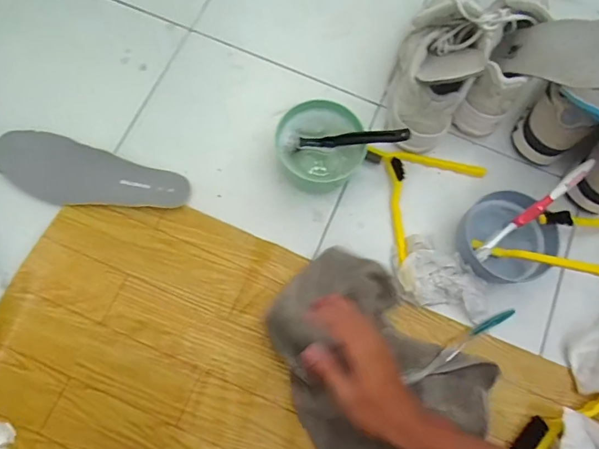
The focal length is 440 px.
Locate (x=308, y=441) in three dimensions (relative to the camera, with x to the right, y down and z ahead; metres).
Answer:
(0.010, 0.244, 0.492)

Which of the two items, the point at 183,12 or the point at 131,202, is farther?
the point at 183,12

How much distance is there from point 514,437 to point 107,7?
78.2cm

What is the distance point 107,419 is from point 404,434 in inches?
12.79

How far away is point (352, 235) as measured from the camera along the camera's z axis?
566mm

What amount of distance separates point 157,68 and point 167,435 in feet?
1.563

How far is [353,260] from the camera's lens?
0.525 metres

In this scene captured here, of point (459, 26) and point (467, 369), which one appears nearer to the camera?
point (467, 369)

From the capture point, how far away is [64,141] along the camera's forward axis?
0.569 m

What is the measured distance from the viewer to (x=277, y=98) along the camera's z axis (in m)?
0.609

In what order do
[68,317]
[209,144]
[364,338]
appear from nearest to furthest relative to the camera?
[364,338]
[68,317]
[209,144]

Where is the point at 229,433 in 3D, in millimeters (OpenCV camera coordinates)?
(-79, 235, 493)

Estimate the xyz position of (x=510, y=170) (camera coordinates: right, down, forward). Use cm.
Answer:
(29.5, -7.5, 61.3)

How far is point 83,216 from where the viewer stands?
0.551m

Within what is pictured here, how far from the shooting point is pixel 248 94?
2.003 ft

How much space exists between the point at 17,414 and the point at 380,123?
0.561 metres

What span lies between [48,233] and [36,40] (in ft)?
0.961

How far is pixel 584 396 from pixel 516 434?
0.093m

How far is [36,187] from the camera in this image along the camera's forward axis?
1.829 feet

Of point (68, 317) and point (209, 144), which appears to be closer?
point (68, 317)

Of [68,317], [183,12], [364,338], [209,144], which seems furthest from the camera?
[183,12]

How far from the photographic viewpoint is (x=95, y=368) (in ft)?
1.654

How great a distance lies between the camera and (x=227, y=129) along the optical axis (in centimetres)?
59.6
